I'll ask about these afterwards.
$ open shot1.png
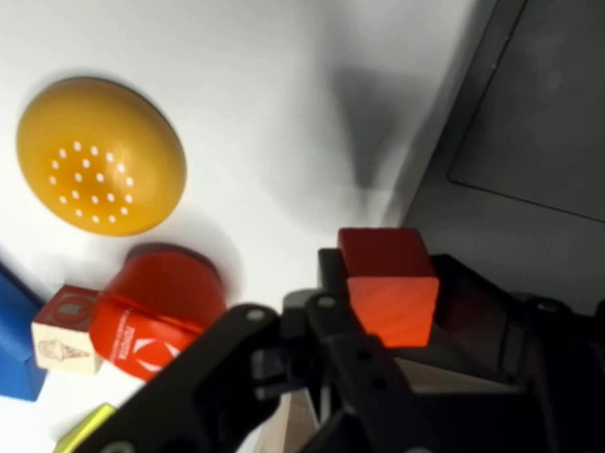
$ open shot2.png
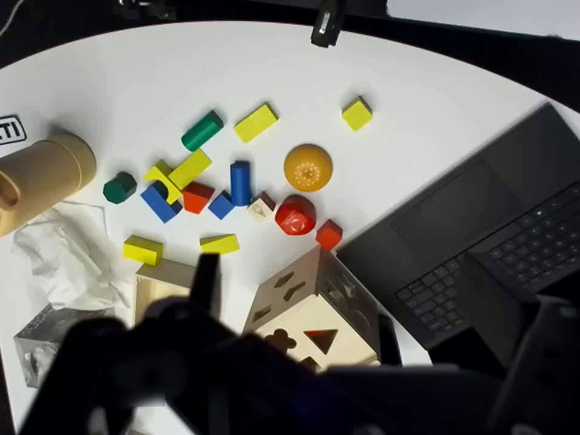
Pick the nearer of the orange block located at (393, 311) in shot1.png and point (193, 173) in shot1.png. the orange block located at (393, 311) in shot1.png
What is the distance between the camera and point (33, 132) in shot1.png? approx. 0.178 m
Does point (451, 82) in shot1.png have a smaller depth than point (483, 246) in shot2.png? yes
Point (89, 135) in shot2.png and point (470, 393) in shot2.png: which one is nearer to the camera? point (470, 393) in shot2.png
